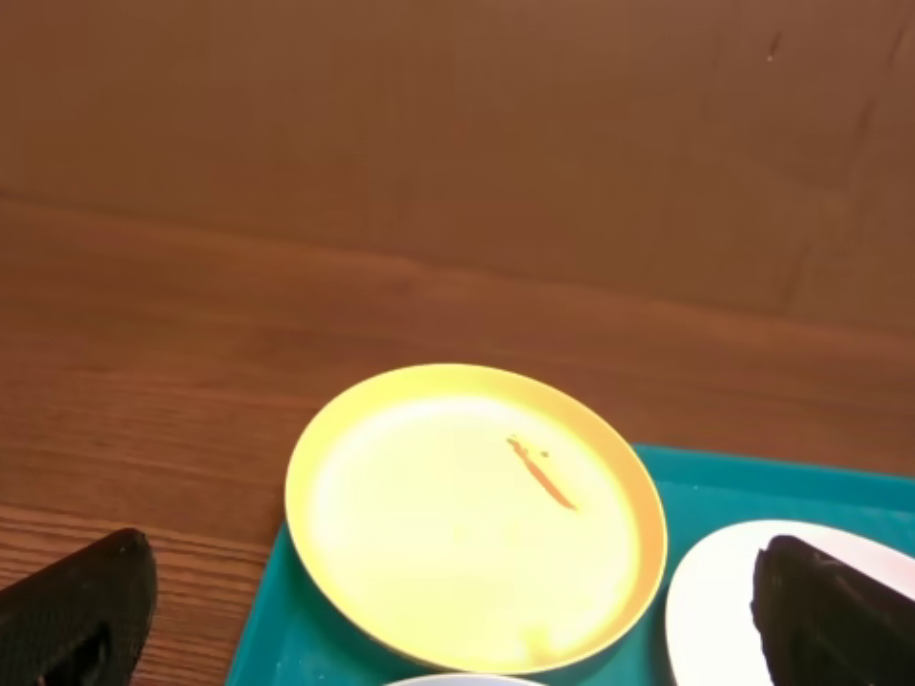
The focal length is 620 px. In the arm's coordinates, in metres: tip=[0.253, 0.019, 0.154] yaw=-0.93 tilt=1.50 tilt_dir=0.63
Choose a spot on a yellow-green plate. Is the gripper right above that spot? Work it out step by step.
Yellow-green plate: pixel (473, 515)
Where the gripper would land: below the picture
Offset right in the picture: about 0.032 m
Offset up in the picture: about 0.161 m
Picture right, in the arm's axes = (cos(yaw), sin(yaw)) = (cos(-0.93), sin(-0.93)) = (0.598, -0.802)
Picture up, in the arm's axes = (-sin(yaw), cos(yaw)) = (0.802, 0.598)
Move = offset right * picture right + offset up * picture up = 0.032 * (0.598, -0.802) + 0.161 * (0.802, 0.598) = (0.148, 0.071) m
Target = tip + move = (0.253, 0.019) + (0.148, 0.071) = (0.401, 0.090) m
Length of the move = sqrt(0.148^2 + 0.071^2) = 0.164 m
Lined up (within 0.02 m)? 0.164 >= 0.02, so no
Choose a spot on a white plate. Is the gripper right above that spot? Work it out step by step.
White plate: pixel (721, 610)
Where the gripper would land: below the picture
Offset right in the picture: about 0.146 m
Offset up in the picture: about 0.119 m
Picture right, in the arm's axes = (cos(yaw), sin(yaw)) = (cos(-0.93), sin(-0.93)) = (0.598, -0.802)
Picture up, in the arm's axes = (-sin(yaw), cos(yaw)) = (0.802, 0.598)
Move = offset right * picture right + offset up * picture up = 0.146 * (0.598, -0.802) + 0.119 * (0.802, 0.598) = (0.183, -0.046) m
Target = tip + move = (0.253, 0.019) + (0.183, -0.046) = (0.436, -0.027) m
Length of the move = sqrt(0.183^2 + (-0.046)^2) = 0.189 m
Lined up (within 0.02 m)? 0.189 >= 0.02, so no
